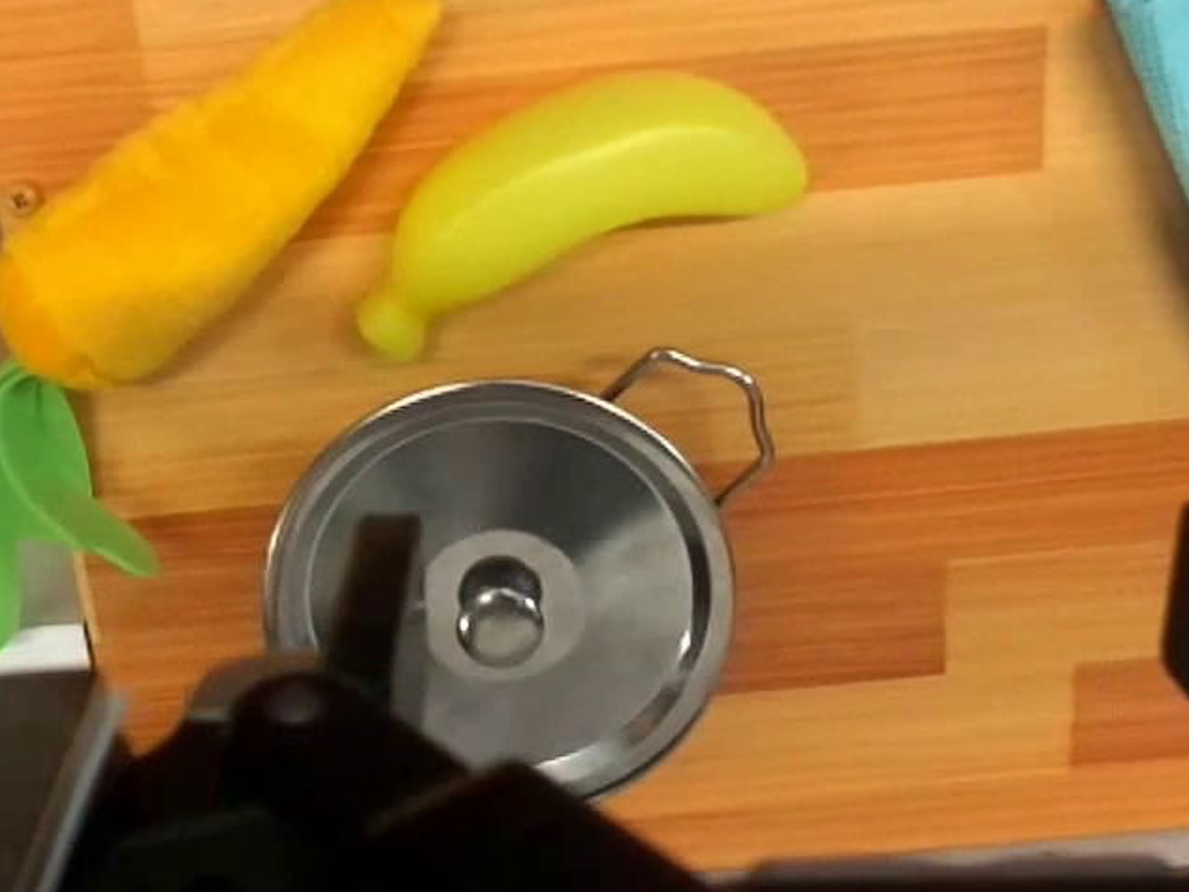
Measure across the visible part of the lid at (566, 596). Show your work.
Actual size ≈ 9.8 cm
Edges: (319, 455), (718, 683)
Size in pixels = sqrt((718 - 319)^2 + (683 - 455)^2) = 460 px
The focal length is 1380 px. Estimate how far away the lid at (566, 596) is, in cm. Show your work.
Depth = focal length * actual size / size in pixels = 1380 * 9.8 / 460 = 29.4 cm
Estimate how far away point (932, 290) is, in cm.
30.3
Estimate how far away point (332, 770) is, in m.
0.106
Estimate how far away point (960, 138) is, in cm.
29.4
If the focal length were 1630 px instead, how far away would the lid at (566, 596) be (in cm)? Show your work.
Depth = focal length * actual size / size in pixels = 1630 * 9.8 / 460 = 34.7 cm
